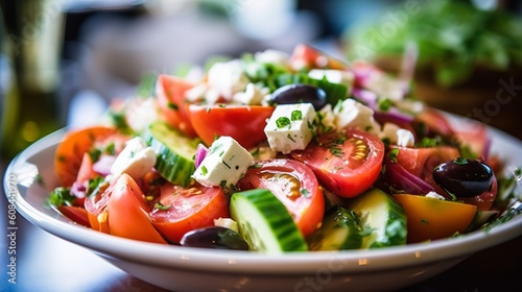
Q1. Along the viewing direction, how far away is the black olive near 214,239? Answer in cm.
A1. 41.0 cm

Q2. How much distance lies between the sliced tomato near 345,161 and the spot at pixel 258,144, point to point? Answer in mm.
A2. 61 mm

